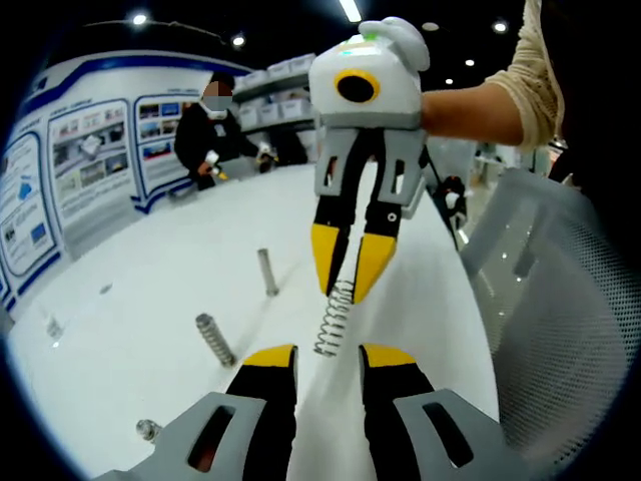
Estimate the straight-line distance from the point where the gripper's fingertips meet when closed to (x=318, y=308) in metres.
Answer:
0.104

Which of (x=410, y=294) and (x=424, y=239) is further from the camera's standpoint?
(x=424, y=239)

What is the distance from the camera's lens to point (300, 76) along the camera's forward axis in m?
1.781

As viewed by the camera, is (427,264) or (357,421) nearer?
(357,421)

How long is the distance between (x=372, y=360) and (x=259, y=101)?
3787 millimetres

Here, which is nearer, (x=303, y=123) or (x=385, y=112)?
(x=385, y=112)

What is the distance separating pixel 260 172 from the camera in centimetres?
140.7

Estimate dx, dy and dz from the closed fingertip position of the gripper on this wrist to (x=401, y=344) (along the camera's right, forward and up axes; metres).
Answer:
(0.065, 0.050, -0.029)

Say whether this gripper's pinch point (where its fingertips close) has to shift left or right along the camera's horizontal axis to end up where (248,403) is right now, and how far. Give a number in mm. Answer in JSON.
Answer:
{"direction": "left", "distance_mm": 28}

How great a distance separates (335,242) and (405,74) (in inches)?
4.64

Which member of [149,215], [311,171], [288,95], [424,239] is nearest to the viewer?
[424,239]

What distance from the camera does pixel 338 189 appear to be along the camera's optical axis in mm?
145

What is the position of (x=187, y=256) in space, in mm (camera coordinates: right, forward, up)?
(-263, 351, -21)

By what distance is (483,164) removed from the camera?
3.262 metres

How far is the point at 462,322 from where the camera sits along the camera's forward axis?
172 mm

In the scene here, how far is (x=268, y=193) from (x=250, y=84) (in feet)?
7.510

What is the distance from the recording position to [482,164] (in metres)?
3.276

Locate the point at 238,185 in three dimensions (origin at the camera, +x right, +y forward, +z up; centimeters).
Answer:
(-44.3, 101.6, 31.0)

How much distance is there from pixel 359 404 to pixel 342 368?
0.118ft

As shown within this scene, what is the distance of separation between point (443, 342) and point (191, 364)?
0.236 meters

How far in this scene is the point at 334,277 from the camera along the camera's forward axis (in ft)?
0.479

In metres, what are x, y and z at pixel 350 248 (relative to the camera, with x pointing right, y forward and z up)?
(0.041, 0.330, -0.004)

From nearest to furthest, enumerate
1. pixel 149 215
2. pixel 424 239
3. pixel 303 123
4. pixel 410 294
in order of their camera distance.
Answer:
pixel 410 294
pixel 424 239
pixel 149 215
pixel 303 123

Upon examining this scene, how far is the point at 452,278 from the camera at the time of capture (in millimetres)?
236

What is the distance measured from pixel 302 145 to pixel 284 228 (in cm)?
203.7

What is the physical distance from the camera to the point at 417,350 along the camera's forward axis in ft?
0.515

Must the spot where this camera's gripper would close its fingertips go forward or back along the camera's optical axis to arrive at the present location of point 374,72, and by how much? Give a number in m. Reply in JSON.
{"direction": "back", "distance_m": 0.028}
